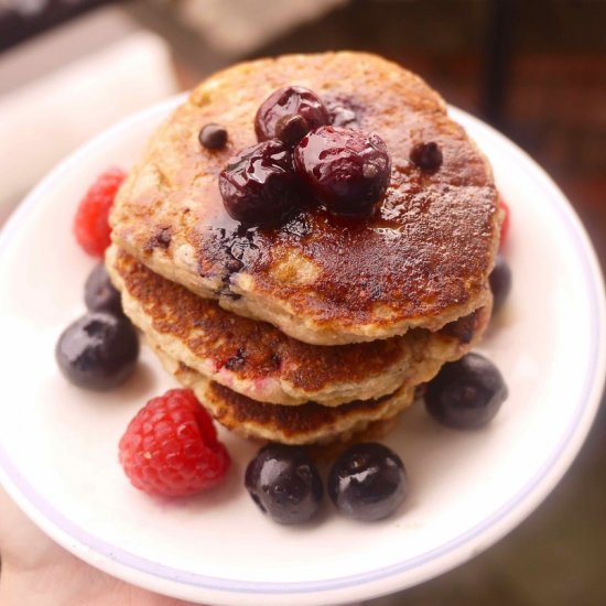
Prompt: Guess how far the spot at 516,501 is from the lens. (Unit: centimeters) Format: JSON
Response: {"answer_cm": 23.0}

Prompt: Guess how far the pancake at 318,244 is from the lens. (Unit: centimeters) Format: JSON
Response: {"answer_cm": 23.1}

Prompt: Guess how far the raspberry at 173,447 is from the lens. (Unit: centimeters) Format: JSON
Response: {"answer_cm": 23.7}

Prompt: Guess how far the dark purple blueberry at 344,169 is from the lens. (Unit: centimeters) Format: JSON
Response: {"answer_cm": 22.3}

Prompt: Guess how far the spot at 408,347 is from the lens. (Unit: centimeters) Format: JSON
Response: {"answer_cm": 23.9}

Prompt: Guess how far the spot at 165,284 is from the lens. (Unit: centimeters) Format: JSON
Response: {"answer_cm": 25.0}

